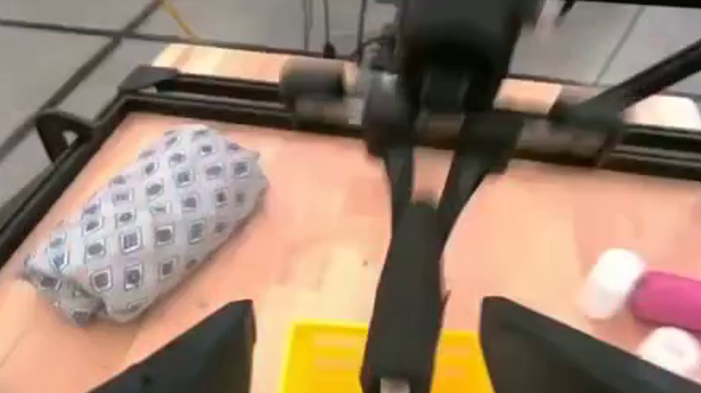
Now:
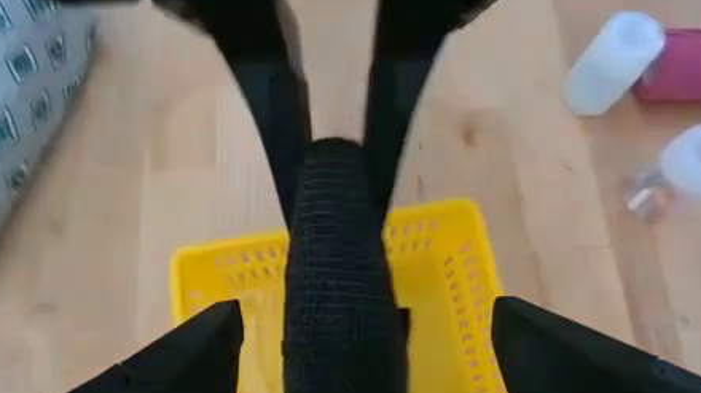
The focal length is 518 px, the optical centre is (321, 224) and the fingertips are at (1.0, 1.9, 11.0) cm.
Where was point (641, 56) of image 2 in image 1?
[628, 279]
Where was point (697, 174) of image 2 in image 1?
[666, 361]
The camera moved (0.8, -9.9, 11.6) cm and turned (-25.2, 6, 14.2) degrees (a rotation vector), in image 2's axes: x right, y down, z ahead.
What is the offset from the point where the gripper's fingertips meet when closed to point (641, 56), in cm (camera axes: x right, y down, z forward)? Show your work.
Match in image 1: (628, 279)
Lens distortion: small
Without the rotation = (628, 279) rotated by (25.2, -6, -14.2) degrees = (556, -25)
Shift in x = 556 − 641 = -85 px
Pixels from centre = 556 − 321 = 235 px
Depth = (focal length × move right − pixels from centre × move ahead) / shift = (518 × 0.8 − 235 × 11.6) / (-85) = (414.4 − 2726) / (-85) = -2311.6 / (-85) = 27.2 cm
Right of the camera ≈ 17.0 cm
Down from the camera ≈ -9.0 cm
From the fingertips = (right, down, depth) − fingertips = (17.0, -9.0, 27.2) − (1.0, 1.9, 11.0) = (16.0, -10.9, 16.2) cm
Would the fingertips close on that exact spot? no
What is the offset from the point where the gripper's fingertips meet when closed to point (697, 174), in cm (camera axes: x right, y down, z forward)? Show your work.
Match in image 1: (666, 361)
Lens distortion: small
Without the rotation = (666, 361) rotated by (25.2, -6, -14.2) degrees = (591, 51)
Shift in y = 51 − 174 = -123 px
Pixels from centre = 51 − 224 = -173 px
Depth = (focal length × move down − pixels from centre × move ahead) / shift = (518 × (-9.9) − (-173) × 11.6) / (-123) = (-5128.2 − (-2006.8)) / (-123) = -3121.4 / (-123) = 25.4 cm
Right of the camera ≈ 18.7 cm
Down from the camera ≈ -2.5 cm
From the fingertips = (right, down, depth) − fingertips = (18.7, -2.5, 25.4) − (1.0, 1.9, 11.0) = (17.7, -4.4, 14.4) cm
Would the fingertips close on that exact spot? no
